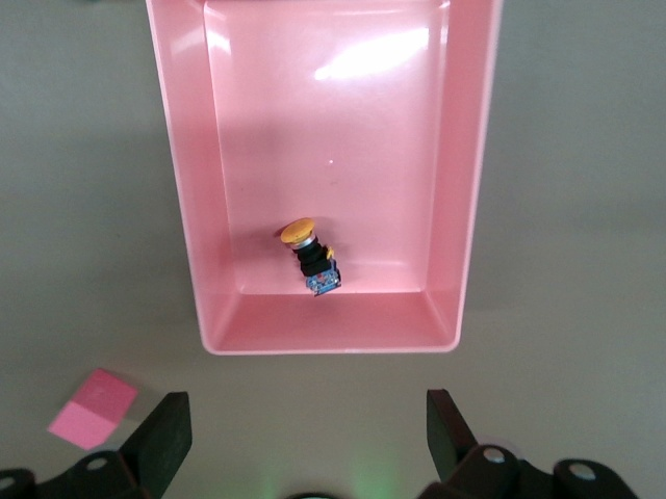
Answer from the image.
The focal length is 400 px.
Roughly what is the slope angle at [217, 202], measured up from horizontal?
~85°
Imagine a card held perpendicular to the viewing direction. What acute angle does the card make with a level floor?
~23°
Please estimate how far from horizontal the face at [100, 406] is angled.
~88°
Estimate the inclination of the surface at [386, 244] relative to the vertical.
~89°
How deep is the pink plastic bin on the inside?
~10 cm
